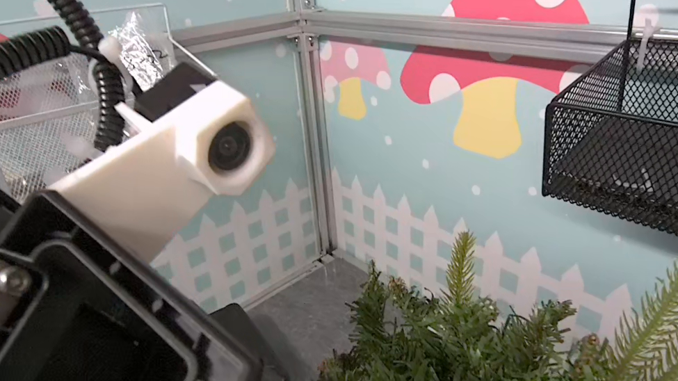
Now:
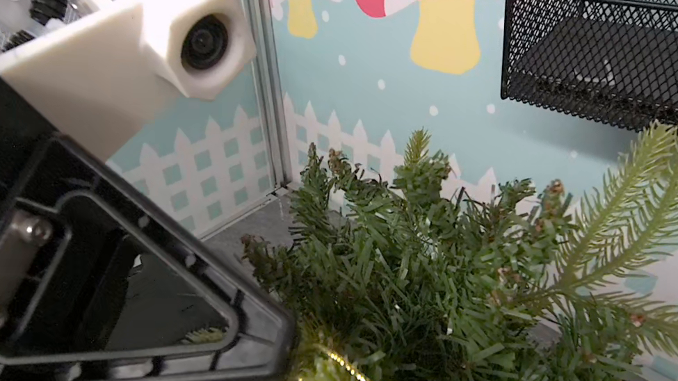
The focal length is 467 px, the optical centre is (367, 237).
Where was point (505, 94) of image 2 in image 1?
[547, 192]
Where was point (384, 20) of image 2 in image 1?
[429, 106]
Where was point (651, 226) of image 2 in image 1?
out of view
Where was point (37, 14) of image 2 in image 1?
moved
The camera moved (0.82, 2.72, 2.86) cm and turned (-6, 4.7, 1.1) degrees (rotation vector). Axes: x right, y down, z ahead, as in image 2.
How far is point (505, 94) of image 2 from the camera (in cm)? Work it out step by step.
Same point in image 1: (547, 192)
Lens distortion: small, but non-square pixels can throw off triangulation
Estimated depth ≈ 39.0 cm
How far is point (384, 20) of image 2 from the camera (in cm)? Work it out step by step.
Same point in image 1: (429, 106)
Lens distortion: small, but non-square pixels can throw off triangulation
Estimated depth ≈ 66.2 cm
